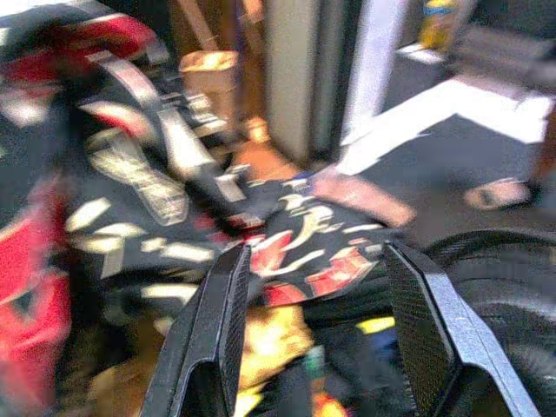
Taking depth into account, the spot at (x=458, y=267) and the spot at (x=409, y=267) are 13.0 inches apart.
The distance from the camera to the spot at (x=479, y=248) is 14.0 inches.
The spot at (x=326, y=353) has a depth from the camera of 12.3 inches.
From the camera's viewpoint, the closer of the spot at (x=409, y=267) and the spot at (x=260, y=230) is the spot at (x=409, y=267).
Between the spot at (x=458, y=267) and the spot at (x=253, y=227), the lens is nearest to the spot at (x=253, y=227).
